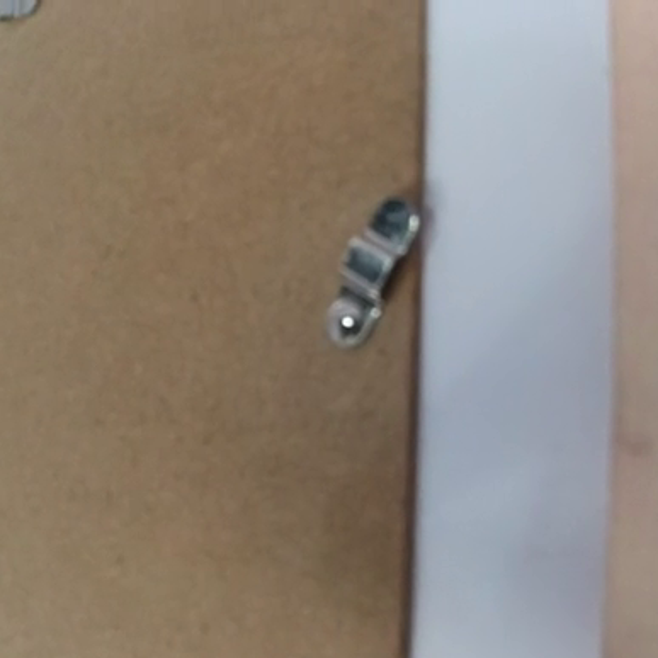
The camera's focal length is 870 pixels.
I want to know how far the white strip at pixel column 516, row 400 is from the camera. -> The camera sees the white strip at pixel column 516, row 400 at a depth of 11.6 cm.
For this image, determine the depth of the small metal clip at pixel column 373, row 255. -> From where the picture was taken, the small metal clip at pixel column 373, row 255 is about 12.7 cm away.
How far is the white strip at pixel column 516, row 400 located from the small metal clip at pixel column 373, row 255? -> The distance of the white strip at pixel column 516, row 400 from the small metal clip at pixel column 373, row 255 is about 3.1 cm.
